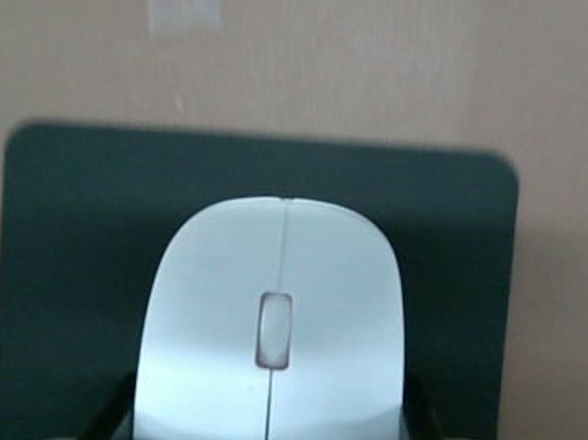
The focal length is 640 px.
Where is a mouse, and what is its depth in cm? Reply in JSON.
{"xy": [269, 395], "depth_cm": 13.2}
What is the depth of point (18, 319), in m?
0.203
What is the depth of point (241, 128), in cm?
20.1
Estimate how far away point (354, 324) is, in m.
0.137
